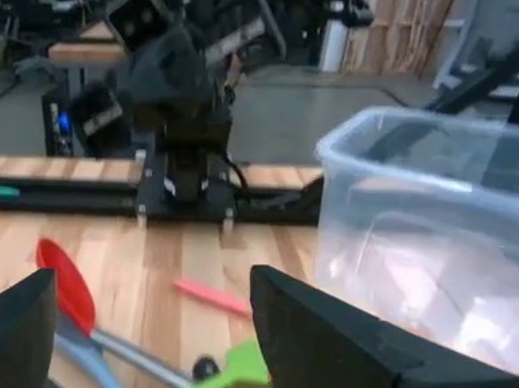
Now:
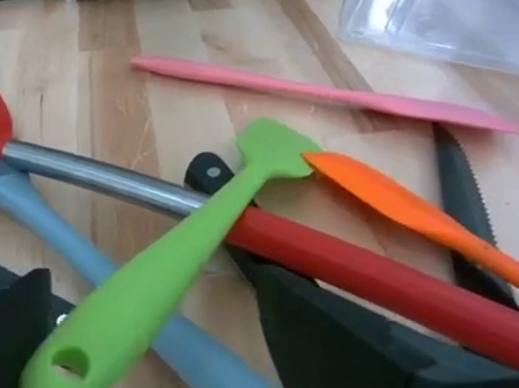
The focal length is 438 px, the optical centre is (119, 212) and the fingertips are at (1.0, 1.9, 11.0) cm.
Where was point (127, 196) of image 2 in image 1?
[154, 376]
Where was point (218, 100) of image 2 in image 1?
[224, 319]
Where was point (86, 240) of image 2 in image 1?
out of view
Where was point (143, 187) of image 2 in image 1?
[164, 371]
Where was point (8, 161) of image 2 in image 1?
[92, 341]
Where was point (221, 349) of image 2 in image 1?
out of view
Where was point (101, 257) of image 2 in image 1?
out of view
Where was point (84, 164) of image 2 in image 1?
[134, 351]
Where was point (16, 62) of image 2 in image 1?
[101, 267]
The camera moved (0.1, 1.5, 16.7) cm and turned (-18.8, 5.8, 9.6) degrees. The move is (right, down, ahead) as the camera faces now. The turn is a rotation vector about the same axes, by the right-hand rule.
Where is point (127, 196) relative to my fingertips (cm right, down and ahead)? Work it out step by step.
In image 1: (154, 376)
Lens distortion: small, but the point shifts too little to triangulate reliably
Depth ~ 18.5 cm
Right of the camera = (x - centre x) * depth / focal length = (127 - 119) * 18.5 / 438 = 0.3 cm
Down from the camera = (y - centre y) * depth / focal length = (196 - 212) * 18.5 / 438 = -0.7 cm
Offset = (right, down, depth) - fingertips = (0.3, -0.7, 18.5) - (1.0, 1.9, 11.0) = (-0.7, -2.6, 7.5) cm
Between the fingers? no
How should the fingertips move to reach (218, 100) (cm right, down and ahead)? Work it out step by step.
In image 1: (224, 319)
Lens distortion: small
Corrected for the turn = (224, 319) rotated by (18.8, -5.8, -9.6) degrees = (180, 158)
Parallax in y = 158 - 100 = 58 px
Pixels from centre = 158 - 212 = -54 px
Depth = (focal length * move down - pixels from centre * move ahead) / parallax = (438 * 1.5 - (-54) * 16.7) / 58 = (657 - (-901.8)) / 58 = 1558.8 / 58 = 26.9 cm
Right of the camera = (x - centre x) * depth / focal length = (218 - 119) * 26.9 / 438 = 6.1 cm
Down from the camera = (y - centre y) * depth / focal length = (100 - 212) * 26.9 / 438 = -6.9 cm
Offset = (right, down, depth) - fingertips = (6.1, -6.9, 26.9) - (1.0, 1.9, 11.0) = (5.1, -8.8, 15.9) cm
Between the fingers? no
